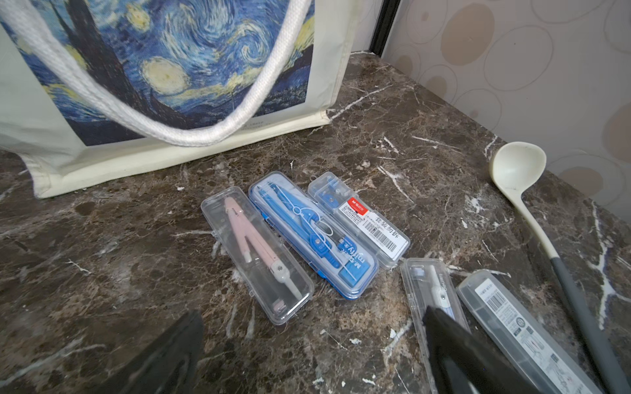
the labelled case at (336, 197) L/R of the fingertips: Right
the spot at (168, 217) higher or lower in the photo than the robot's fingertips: Higher
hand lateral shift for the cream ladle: Right: 30 cm
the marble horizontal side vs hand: Left
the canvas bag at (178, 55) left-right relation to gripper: Left
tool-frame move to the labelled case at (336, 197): Right: 3 cm, down: 3 cm and forward: 17 cm
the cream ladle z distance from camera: 32 cm
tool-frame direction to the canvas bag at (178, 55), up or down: Up
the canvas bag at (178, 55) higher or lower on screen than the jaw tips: Higher
